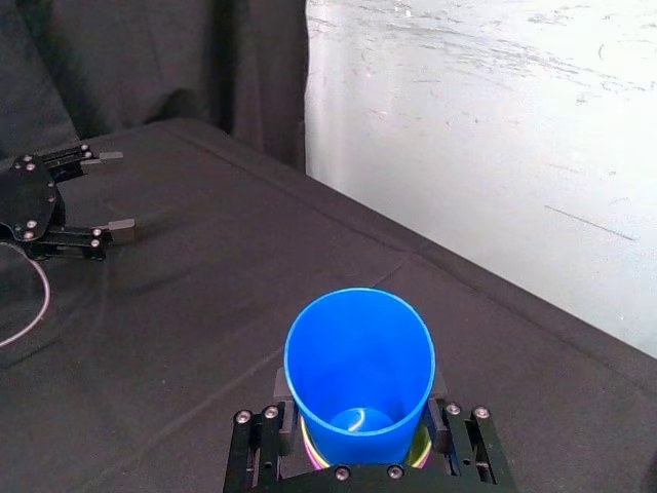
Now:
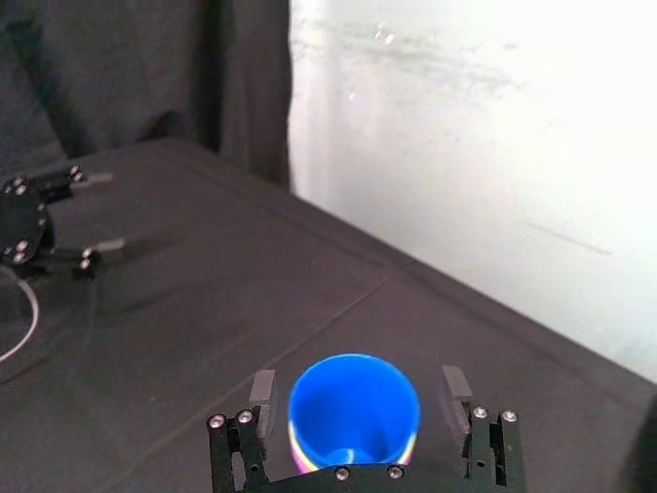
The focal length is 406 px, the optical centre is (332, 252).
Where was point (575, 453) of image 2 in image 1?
[600, 446]
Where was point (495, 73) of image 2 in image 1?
[520, 48]
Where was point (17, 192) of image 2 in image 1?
[28, 169]
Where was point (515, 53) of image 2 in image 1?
[543, 27]
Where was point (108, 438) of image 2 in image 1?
[120, 419]
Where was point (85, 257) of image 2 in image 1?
[96, 236]
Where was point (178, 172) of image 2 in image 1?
[190, 152]
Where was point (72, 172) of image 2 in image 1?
[82, 149]
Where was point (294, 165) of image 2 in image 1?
[307, 147]
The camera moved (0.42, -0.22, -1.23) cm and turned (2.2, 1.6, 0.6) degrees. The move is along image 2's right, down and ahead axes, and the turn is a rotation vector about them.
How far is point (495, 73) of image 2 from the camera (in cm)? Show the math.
Same point in image 1: (520, 48)
Lens distortion: small
With the camera's turn undone = (520, 48) rotated by (-2.2, -1.6, -0.6) degrees = (501, 68)
Disparity in x = 501 − 495 = 6 px, too small to triangulate
Depth by eye ≈ 57.4 cm
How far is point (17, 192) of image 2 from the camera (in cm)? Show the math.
Same point in image 1: (28, 169)
Lens distortion: small
With the camera's turn undone = (28, 169) rotated by (-2.2, -1.6, -0.6) degrees = (11, 187)
Disparity in x = 11 − 17 = -6 px, too small to triangulate
Depth by eye ≈ 31.9 cm
